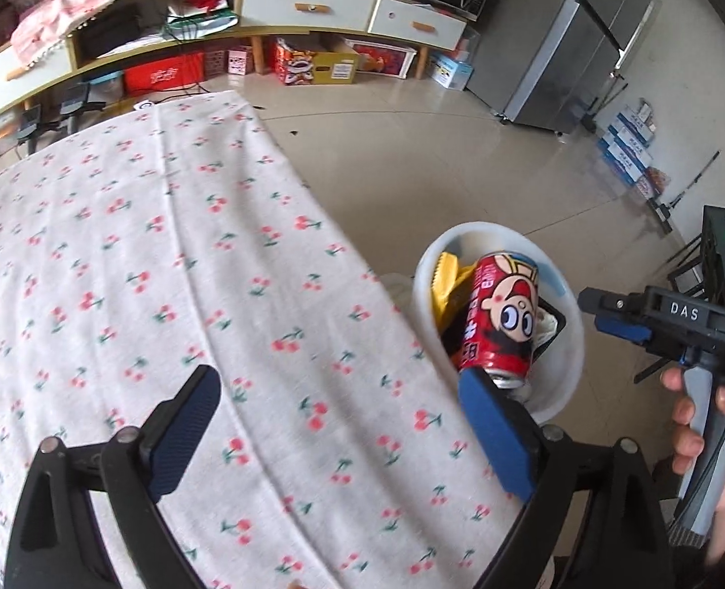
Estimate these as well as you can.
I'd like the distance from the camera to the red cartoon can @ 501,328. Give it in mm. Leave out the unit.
181
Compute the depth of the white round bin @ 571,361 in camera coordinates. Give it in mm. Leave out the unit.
246
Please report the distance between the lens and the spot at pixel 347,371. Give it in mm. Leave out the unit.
171
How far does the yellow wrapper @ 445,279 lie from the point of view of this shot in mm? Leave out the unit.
223
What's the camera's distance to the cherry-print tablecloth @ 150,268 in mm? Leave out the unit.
159
